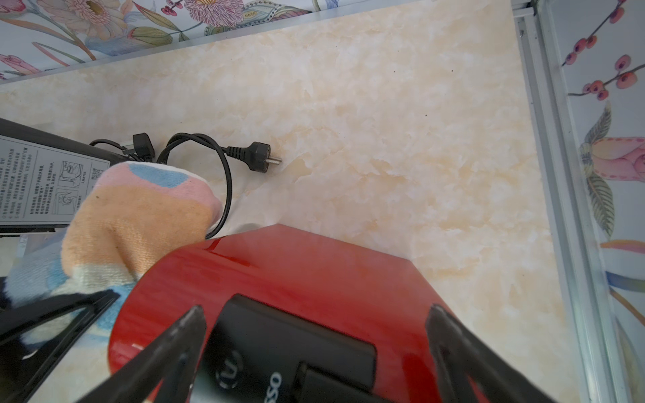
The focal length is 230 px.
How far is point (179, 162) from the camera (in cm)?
35.1
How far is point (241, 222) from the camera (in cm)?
31.9
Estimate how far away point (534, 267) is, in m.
0.249
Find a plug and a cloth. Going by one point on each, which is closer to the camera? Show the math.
Plug: at (254, 154), depth ≈ 29.2 cm
Cloth: at (148, 210), depth ≈ 15.8 cm
Comparison: 15.8 < 29.2
Closer to the camera: cloth
